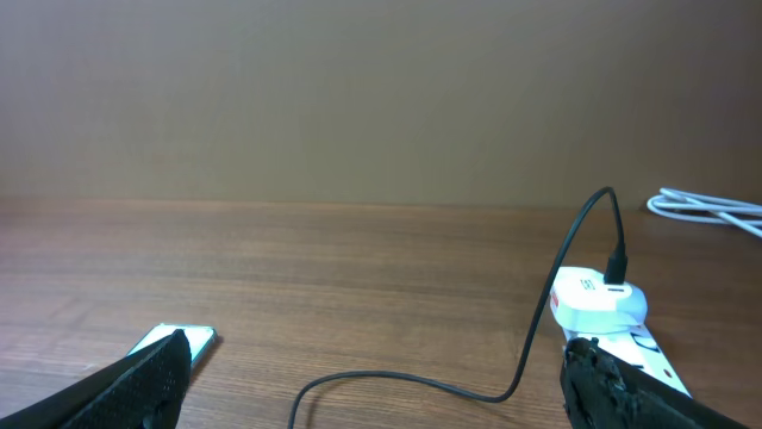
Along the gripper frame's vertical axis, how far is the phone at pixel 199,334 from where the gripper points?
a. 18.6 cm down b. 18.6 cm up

a.

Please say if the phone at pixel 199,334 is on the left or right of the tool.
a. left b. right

a.

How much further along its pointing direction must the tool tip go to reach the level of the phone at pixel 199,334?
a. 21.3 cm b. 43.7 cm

a.

